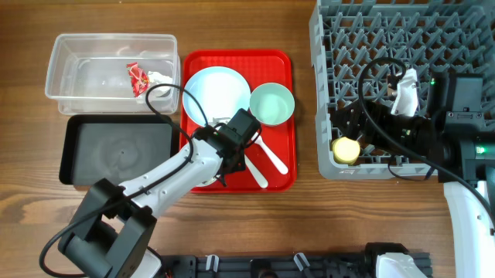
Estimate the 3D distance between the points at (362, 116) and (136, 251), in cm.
38.4
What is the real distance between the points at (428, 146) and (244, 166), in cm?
40.5
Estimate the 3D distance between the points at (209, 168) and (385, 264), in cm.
37.4
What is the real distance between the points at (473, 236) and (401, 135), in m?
0.180
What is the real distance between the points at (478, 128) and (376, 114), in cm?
13.8
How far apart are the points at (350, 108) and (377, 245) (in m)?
0.305
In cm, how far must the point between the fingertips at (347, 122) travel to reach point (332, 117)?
5.0
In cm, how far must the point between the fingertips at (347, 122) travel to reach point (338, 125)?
6.3
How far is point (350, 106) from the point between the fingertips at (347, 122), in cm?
8.2
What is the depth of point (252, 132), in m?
0.691
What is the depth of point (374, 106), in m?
0.559
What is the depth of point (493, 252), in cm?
39.3
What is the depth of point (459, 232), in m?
0.427
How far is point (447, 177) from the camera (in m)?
0.439
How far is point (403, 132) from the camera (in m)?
0.535
